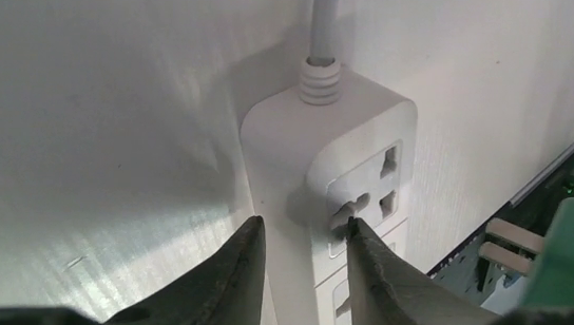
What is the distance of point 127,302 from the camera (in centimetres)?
14.4

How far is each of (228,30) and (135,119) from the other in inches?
1.35

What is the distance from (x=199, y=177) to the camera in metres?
0.14

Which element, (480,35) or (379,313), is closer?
(379,313)

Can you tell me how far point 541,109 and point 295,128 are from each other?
243 mm

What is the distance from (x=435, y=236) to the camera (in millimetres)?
279

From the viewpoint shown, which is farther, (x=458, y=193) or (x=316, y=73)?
(x=458, y=193)

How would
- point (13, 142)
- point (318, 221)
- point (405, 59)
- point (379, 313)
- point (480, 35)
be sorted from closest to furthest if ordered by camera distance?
1. point (379, 313)
2. point (13, 142)
3. point (318, 221)
4. point (405, 59)
5. point (480, 35)

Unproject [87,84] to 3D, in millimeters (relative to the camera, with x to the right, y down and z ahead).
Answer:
(-46, -18, 107)

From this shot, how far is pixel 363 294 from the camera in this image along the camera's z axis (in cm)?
9.9

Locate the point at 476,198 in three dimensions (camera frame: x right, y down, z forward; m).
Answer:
(0.126, 0.024, 0.294)

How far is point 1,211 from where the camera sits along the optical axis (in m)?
0.11

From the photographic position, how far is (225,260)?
10.5 cm

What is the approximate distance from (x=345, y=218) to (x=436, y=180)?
0.12 meters

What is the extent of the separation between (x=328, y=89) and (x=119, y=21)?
0.06m

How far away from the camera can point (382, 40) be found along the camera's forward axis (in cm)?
16.5

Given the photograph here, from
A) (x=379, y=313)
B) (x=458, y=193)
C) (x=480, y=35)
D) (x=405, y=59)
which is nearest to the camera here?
(x=379, y=313)

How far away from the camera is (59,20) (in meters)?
0.10

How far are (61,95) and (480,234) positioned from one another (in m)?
0.31

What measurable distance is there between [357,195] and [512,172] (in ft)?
0.75

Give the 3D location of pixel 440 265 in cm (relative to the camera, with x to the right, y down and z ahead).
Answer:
(10.7, 7.1, 30.7)

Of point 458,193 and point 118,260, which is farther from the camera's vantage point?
point 458,193

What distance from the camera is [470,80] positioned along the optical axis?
0.22m
